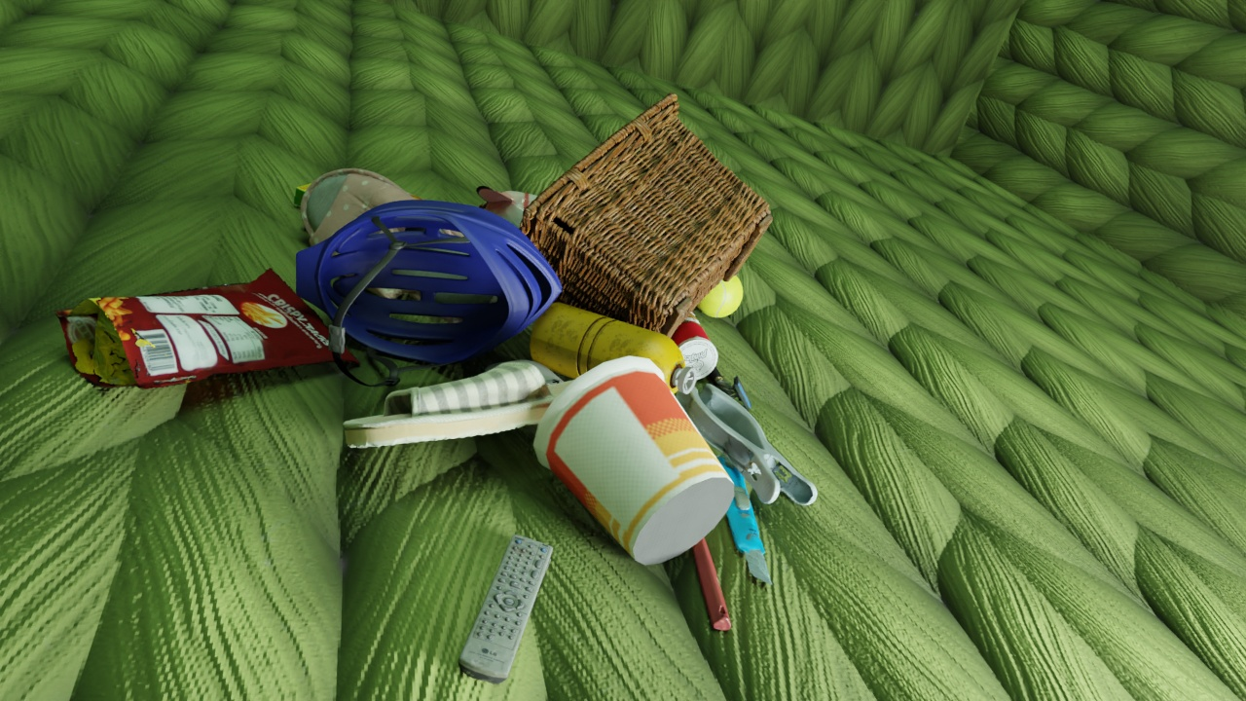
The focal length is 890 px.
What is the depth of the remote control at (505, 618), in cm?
59.7
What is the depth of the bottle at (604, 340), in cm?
87.2
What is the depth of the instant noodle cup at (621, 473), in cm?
70.4
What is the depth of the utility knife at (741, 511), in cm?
78.0
